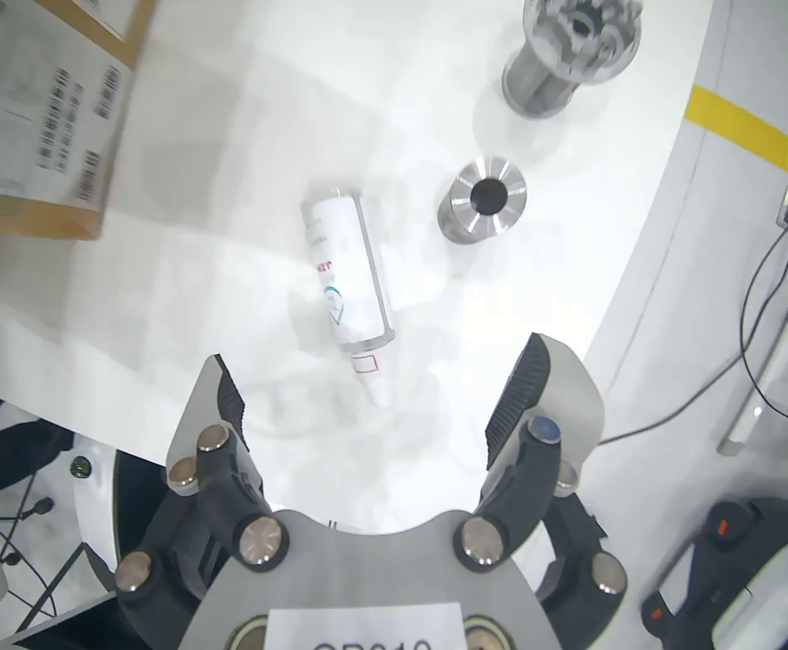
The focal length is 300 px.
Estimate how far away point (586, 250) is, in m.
0.203
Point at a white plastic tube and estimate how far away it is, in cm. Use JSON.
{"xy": [340, 240], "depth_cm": 18.1}
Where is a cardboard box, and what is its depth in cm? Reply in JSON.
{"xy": [69, 57], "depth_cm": 15.5}
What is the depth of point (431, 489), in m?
0.248
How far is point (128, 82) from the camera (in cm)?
19.8
